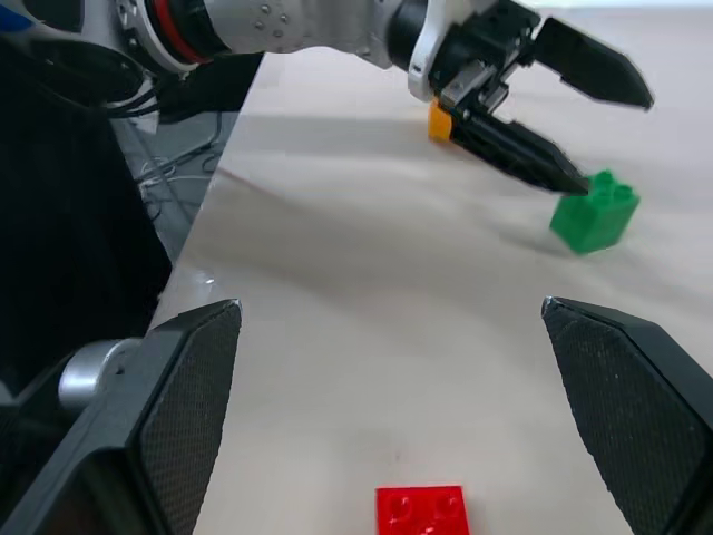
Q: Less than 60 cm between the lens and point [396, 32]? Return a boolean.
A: true
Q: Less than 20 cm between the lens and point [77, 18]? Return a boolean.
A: false
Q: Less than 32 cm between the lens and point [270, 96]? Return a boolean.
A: false
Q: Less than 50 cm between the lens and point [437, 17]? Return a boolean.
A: true
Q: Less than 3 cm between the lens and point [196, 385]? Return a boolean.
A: false
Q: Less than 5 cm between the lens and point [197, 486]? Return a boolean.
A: false
